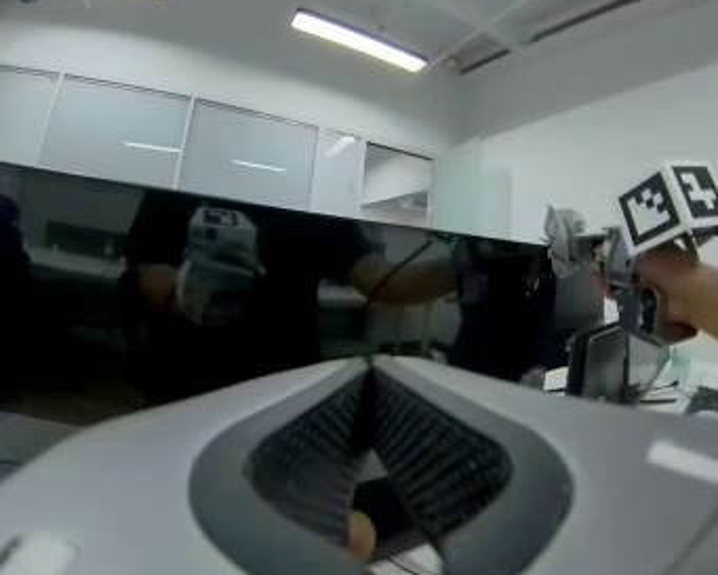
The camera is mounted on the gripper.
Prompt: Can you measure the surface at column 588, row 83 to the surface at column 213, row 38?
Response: 340 cm

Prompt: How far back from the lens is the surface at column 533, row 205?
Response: 261 cm

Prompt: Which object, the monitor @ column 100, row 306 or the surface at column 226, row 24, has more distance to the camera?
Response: the surface at column 226, row 24

